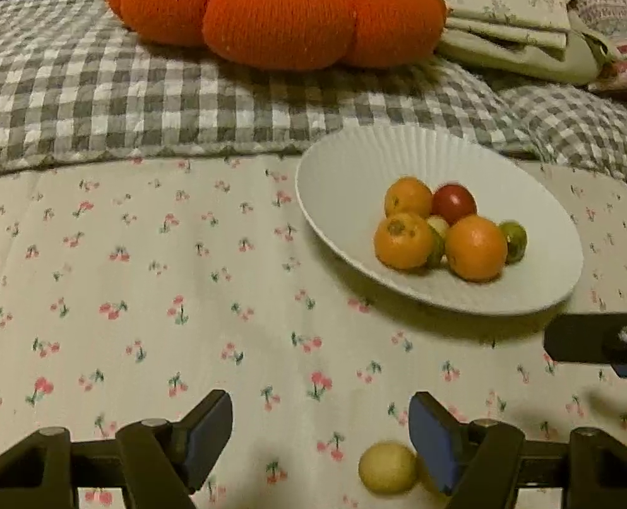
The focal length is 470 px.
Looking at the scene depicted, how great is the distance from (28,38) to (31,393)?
0.419 m

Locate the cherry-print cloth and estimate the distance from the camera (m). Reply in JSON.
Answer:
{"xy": [74, 308], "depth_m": 0.255}

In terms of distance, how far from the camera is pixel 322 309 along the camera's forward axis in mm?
279

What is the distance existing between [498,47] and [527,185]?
30.5cm

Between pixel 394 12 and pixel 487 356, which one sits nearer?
pixel 487 356

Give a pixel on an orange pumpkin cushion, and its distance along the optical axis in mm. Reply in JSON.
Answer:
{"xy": [277, 5], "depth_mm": 344}

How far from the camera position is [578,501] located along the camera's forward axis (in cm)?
6.0

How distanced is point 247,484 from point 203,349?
0.079 m

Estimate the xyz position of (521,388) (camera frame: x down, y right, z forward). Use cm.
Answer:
(7.8, 12.4, 25.3)

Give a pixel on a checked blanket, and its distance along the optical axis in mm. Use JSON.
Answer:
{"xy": [74, 87], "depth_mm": 353}

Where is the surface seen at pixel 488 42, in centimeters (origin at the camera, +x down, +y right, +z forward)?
(-29.1, 23.3, 56.1)

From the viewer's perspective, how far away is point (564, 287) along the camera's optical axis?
27.0 centimetres

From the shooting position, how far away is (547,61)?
0.546 m

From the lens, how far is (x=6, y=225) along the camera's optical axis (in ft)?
0.984

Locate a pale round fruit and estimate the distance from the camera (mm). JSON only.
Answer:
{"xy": [386, 466], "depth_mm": 192}

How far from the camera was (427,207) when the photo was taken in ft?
1.079

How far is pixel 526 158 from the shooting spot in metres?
0.433

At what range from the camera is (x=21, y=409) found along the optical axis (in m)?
0.202

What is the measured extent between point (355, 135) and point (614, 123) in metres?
0.407

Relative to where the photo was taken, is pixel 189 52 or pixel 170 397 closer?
pixel 170 397

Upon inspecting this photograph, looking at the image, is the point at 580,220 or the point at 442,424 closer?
the point at 442,424
